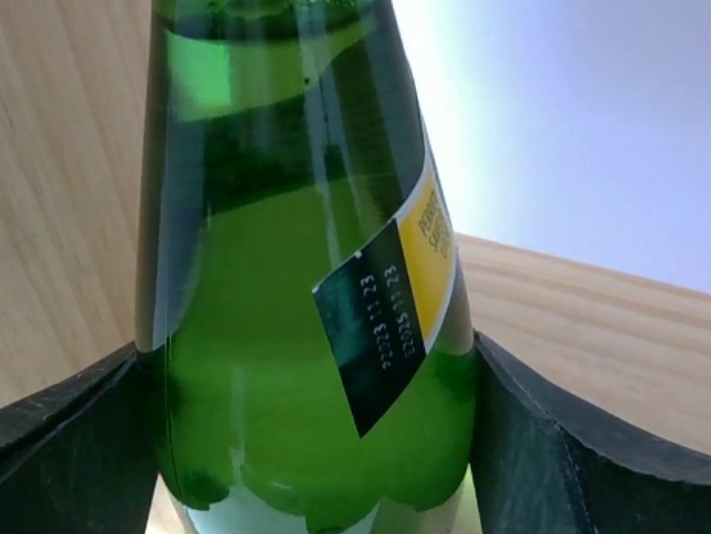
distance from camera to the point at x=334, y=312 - 3.8 in
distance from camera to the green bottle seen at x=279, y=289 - 3.7 in
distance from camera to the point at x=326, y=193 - 3.6 in
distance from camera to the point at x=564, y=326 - 9.0 in
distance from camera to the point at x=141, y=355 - 4.7 in
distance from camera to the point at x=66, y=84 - 6.0 in
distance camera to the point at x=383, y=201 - 3.7 in
